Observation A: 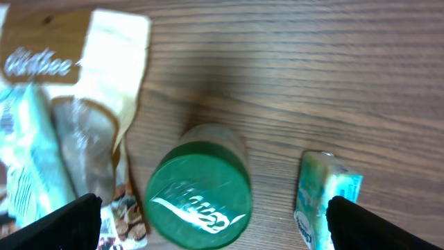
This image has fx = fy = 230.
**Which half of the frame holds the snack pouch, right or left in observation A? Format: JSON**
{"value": "left"}

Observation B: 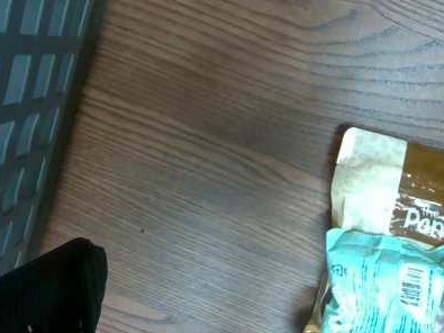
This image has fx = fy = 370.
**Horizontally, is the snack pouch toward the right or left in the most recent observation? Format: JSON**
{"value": "right"}

